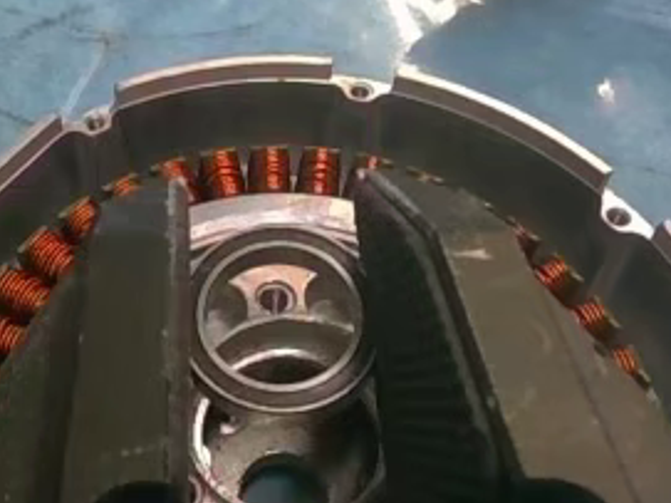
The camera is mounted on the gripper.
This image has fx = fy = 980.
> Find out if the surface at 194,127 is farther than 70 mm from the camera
Yes
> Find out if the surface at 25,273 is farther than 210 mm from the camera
No
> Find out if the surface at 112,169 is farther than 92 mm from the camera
Yes
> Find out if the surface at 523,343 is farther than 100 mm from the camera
No
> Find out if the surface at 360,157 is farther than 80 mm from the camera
Yes
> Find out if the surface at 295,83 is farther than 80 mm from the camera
Yes
